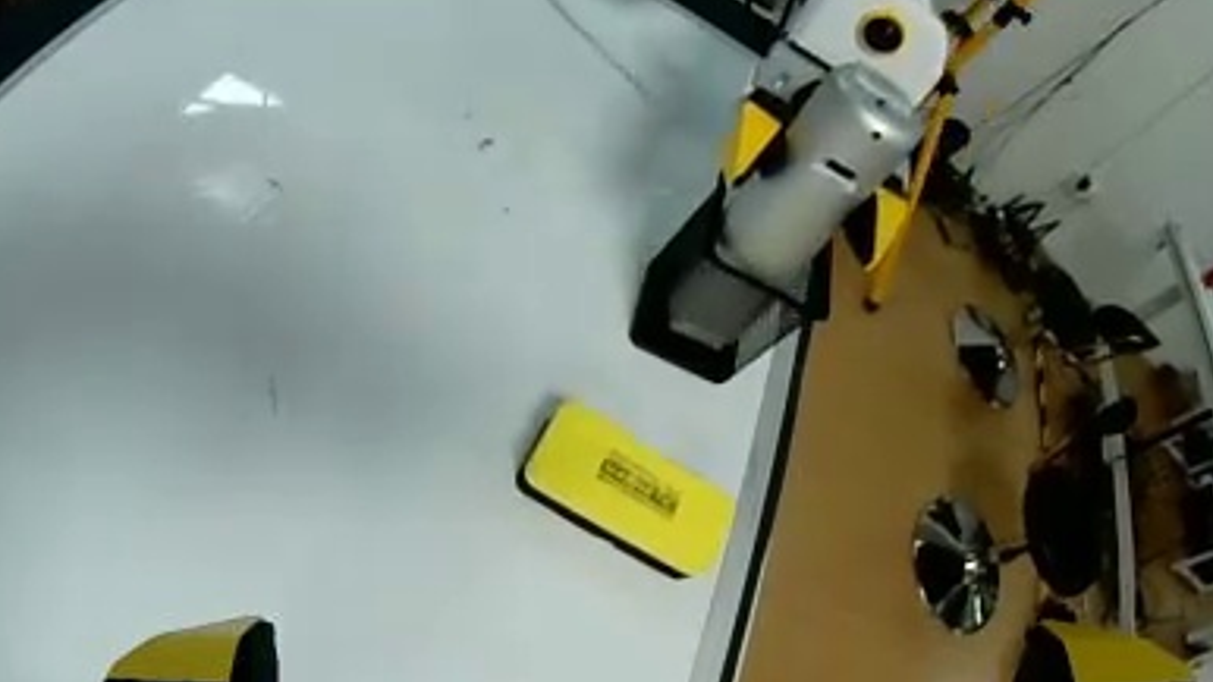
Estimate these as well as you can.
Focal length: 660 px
Judging by eye, the yellow eraser is 33 cm from the camera.
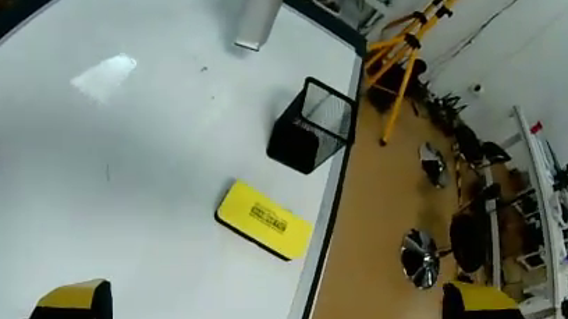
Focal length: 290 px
Judging by eye, the yellow eraser is 33 cm from the camera.
